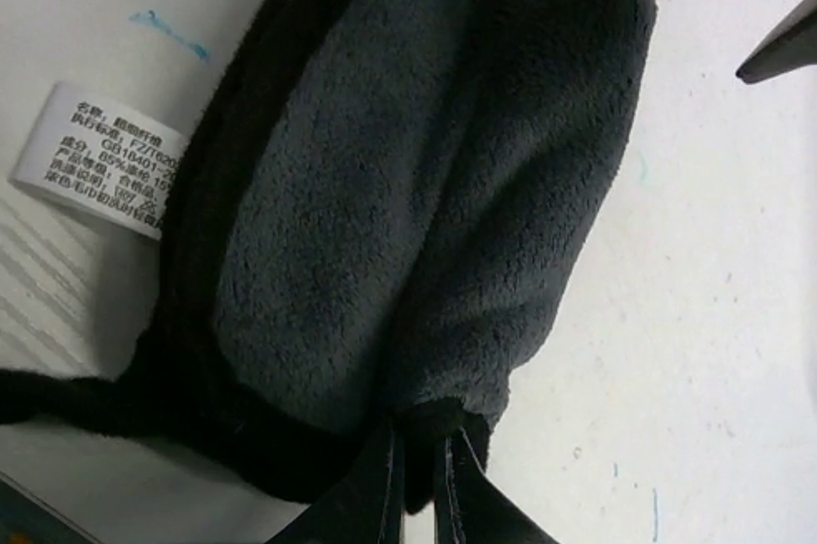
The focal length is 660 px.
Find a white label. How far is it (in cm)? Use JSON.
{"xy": [97, 162], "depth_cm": 12.1}
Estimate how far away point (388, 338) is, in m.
0.147
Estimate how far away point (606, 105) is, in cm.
16.0
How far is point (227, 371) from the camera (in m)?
0.129
